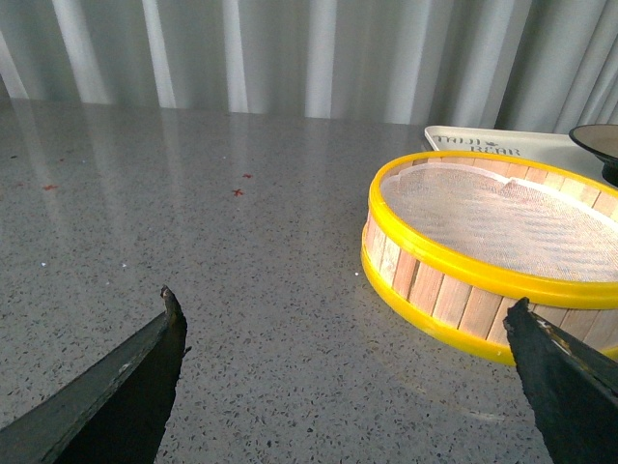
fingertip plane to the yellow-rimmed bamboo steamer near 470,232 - 21.0 cm.
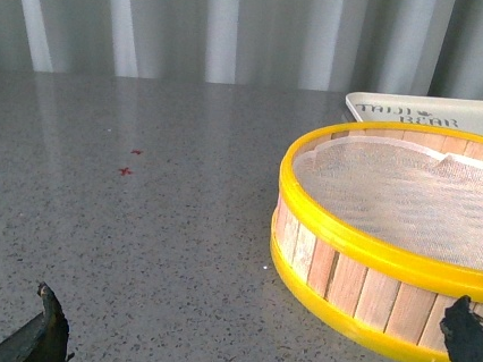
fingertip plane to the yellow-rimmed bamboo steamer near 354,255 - 12.2 cm.
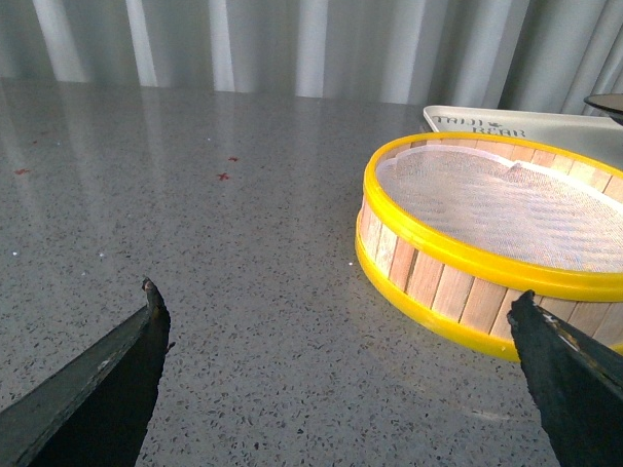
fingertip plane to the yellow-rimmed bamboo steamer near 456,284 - 11.1 cm.
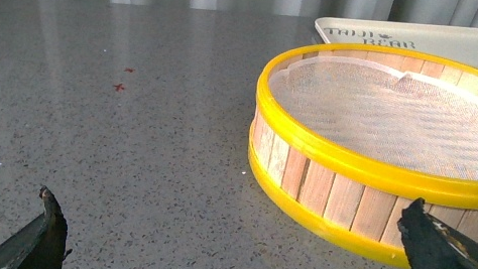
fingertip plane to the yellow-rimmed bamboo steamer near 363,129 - 20.8 cm.
